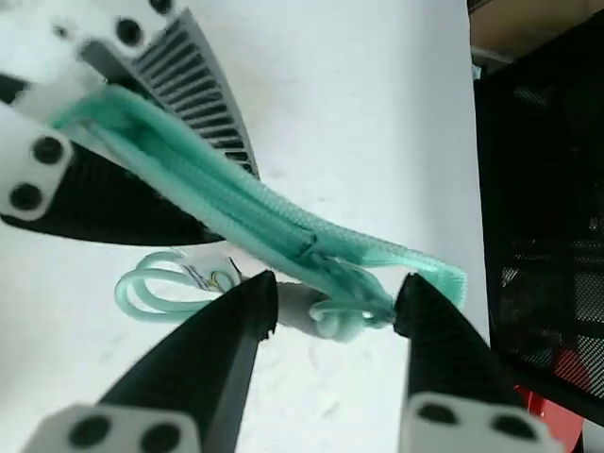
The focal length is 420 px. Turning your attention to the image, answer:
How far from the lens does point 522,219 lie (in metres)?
0.586

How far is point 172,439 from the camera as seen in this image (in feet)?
0.240

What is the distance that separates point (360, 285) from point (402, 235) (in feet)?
1.114

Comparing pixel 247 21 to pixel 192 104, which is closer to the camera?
pixel 192 104

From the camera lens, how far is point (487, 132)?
578 mm

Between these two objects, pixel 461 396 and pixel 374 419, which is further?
pixel 374 419

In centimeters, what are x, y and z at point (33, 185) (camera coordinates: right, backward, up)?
(-6.9, -10.6, 1.0)

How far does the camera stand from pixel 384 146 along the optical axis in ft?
1.512

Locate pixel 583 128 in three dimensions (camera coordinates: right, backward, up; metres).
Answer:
(0.334, -0.524, 0.120)

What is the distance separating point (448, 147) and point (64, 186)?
0.469 m

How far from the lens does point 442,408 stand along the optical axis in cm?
7.8

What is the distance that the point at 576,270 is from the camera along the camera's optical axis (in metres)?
0.542

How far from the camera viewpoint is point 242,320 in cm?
11.5

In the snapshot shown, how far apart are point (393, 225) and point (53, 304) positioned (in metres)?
0.320

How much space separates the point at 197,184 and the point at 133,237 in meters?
0.026

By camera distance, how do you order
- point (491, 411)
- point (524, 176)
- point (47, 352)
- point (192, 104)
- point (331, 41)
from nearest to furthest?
point (491, 411)
point (192, 104)
point (47, 352)
point (331, 41)
point (524, 176)

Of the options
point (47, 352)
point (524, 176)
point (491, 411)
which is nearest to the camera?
point (491, 411)

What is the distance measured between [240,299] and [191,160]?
0.046 meters

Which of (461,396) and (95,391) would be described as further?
(95,391)

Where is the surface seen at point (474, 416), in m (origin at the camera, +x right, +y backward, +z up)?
(0.029, -0.076, -0.034)

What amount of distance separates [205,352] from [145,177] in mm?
59

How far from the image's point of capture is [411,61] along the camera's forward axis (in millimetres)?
481

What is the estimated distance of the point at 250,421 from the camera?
37.7cm
